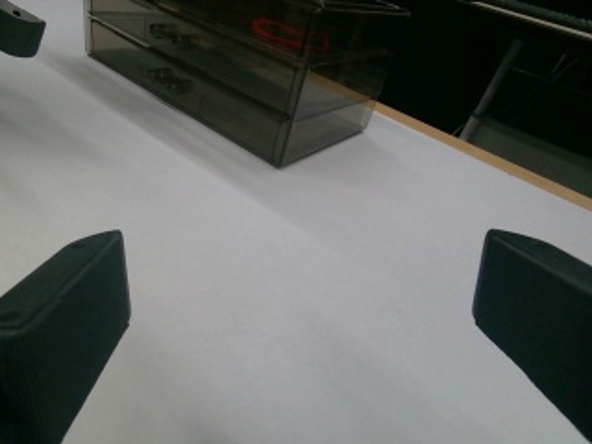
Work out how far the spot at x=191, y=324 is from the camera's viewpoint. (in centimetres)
The distance from the camera to the spot at x=191, y=324 comes out to 15.7 cm.
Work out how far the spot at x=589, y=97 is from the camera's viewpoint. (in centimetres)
The distance from the camera to the spot at x=589, y=97 comes out to 152.6 cm.
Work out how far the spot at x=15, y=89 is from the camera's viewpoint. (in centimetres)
The distance from the camera to the spot at x=15, y=89 comes out to 27.4 cm.
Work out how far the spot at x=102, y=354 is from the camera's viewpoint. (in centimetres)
The distance from the camera to the spot at x=102, y=354 comes out to 7.6 cm.
